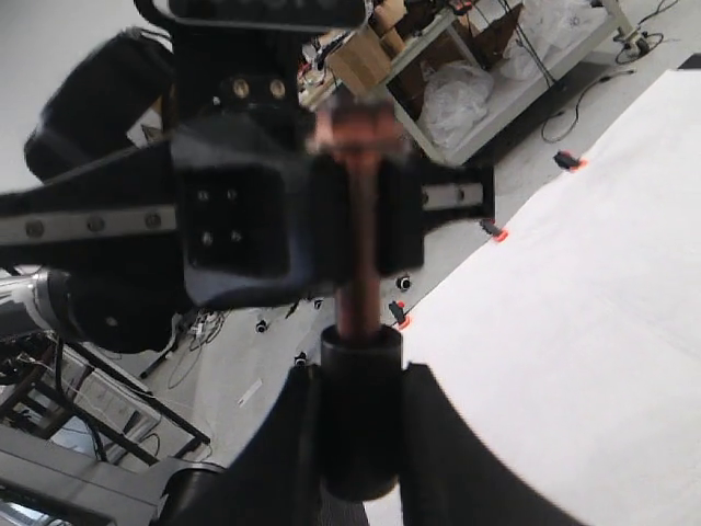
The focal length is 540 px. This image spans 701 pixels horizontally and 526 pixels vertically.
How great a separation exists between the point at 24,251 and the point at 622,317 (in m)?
0.468

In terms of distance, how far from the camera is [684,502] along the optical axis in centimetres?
34.2

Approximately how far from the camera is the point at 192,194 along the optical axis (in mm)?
127

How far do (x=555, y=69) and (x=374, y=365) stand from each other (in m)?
2.888

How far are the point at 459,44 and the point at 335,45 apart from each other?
3.268ft

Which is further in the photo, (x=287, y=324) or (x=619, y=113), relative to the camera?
(x=287, y=324)

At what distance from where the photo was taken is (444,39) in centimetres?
309.9

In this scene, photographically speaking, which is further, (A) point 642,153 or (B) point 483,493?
(A) point 642,153

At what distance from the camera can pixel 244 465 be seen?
82 millimetres

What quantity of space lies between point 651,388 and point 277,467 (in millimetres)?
415

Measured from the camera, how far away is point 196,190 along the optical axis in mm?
126

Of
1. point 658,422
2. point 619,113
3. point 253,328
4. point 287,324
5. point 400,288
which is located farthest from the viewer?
point 253,328

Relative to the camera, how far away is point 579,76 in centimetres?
280.6

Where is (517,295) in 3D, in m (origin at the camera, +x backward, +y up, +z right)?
(-0.596, -0.061, 0.179)

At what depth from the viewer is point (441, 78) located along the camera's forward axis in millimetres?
3074

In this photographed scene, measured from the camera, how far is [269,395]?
8.505 ft

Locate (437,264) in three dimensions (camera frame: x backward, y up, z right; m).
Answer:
(-2.519, -0.115, 0.385)
